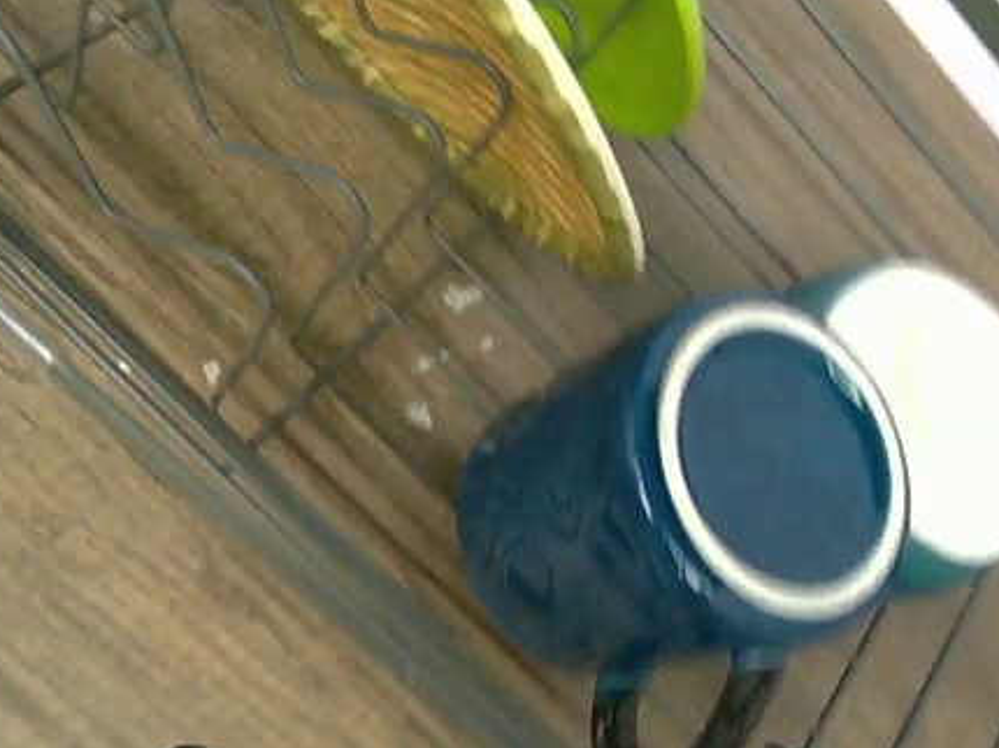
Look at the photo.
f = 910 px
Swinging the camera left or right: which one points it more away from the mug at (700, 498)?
left
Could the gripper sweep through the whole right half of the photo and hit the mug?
yes
